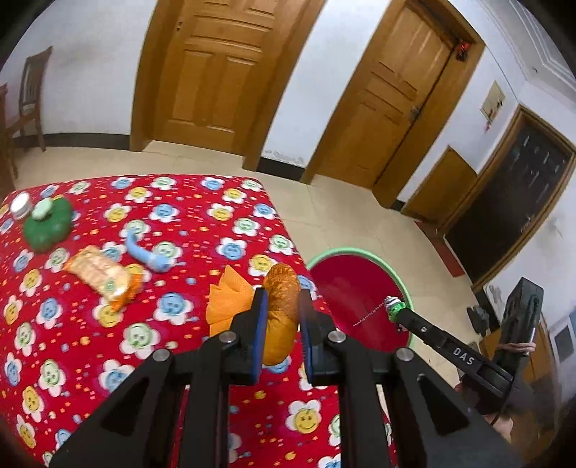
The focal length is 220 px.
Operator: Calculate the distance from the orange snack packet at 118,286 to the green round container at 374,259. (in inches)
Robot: 16.5 inches
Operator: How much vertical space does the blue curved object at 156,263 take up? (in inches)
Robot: 0.7 inches
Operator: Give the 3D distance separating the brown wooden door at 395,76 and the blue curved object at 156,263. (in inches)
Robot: 77.9 inches
